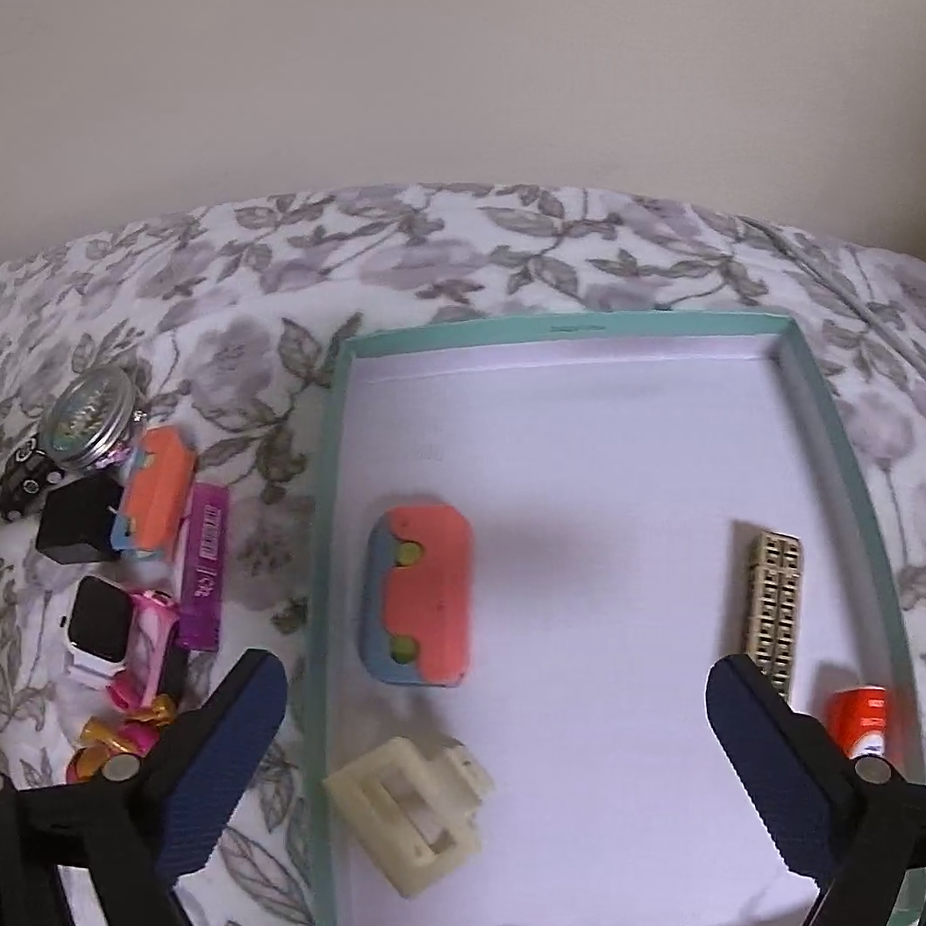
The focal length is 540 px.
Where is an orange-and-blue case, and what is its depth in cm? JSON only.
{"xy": [422, 593], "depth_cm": 19.6}
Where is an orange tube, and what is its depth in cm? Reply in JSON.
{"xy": [860, 720], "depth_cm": 16.0}
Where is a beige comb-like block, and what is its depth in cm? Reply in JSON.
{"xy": [774, 605], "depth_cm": 18.7}
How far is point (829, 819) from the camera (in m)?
0.056
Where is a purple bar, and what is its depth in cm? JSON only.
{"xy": [205, 567], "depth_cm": 21.9}
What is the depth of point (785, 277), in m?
0.291
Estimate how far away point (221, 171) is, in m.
0.360
